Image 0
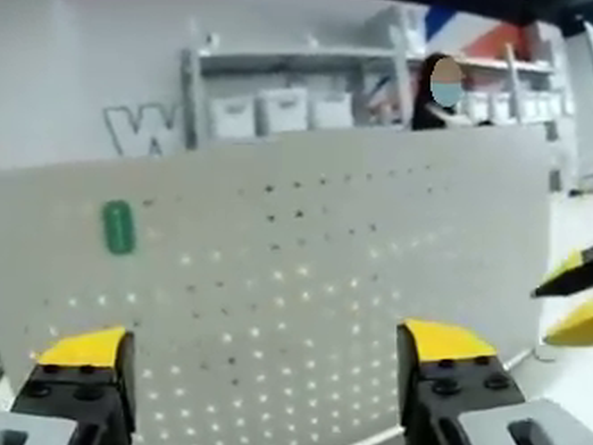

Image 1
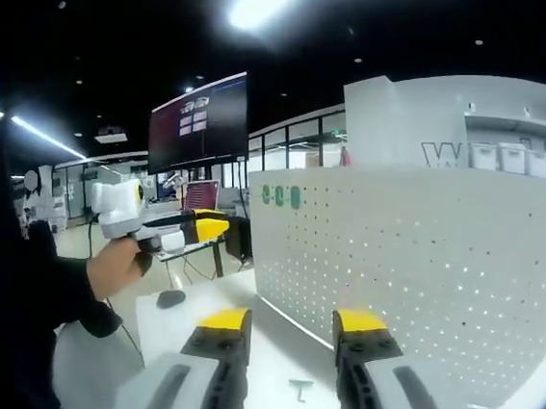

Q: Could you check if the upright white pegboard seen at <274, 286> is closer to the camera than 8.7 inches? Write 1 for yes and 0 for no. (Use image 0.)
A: 0
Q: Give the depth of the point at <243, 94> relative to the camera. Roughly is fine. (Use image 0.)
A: 104 inches
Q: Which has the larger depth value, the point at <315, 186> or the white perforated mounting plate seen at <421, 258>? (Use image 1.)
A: the point at <315, 186>
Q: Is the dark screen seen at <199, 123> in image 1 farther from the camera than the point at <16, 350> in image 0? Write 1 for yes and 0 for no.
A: 1
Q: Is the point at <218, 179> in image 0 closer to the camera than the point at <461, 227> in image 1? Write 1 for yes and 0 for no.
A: 0
